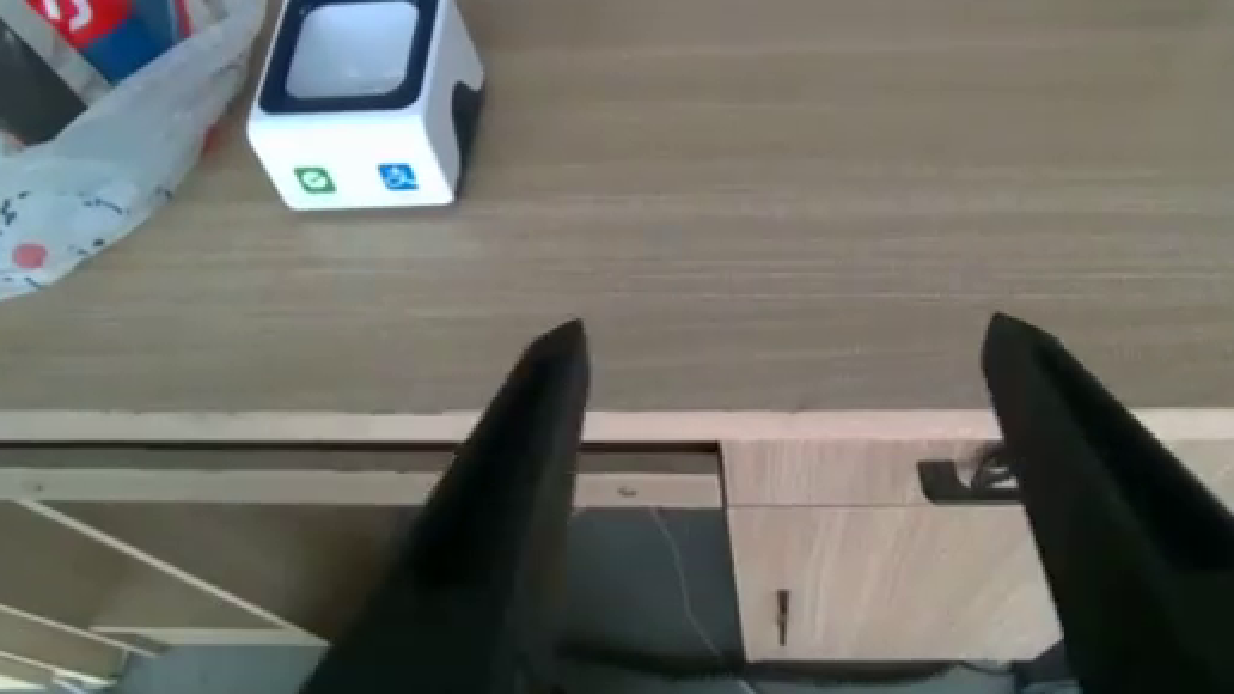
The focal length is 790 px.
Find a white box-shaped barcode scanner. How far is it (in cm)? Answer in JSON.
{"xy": [362, 111], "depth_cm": 39.5}
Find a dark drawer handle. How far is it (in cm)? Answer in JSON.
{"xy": [972, 475], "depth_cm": 43.6}
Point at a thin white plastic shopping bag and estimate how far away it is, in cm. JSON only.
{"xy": [77, 173], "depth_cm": 39.5}
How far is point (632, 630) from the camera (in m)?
0.98
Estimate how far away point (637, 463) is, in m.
0.45
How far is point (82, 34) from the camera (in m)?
0.41
